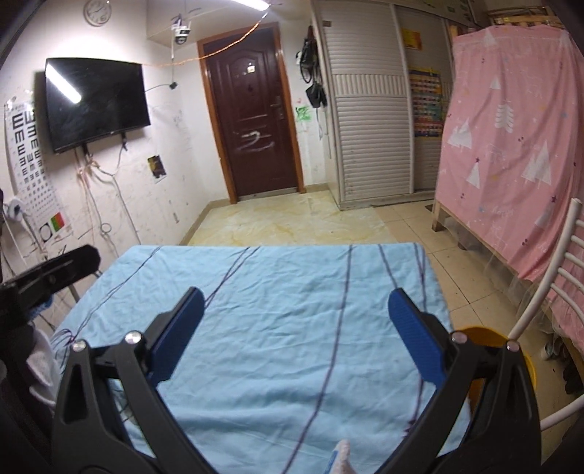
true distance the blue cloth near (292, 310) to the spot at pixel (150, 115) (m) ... 2.024
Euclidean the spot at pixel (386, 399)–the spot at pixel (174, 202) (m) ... 2.115
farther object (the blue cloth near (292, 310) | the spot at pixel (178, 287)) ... spot at pixel (178, 287)
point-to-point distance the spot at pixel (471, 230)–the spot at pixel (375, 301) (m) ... 1.335
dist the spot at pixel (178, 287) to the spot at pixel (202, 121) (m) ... 2.441
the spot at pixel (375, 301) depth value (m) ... 0.227
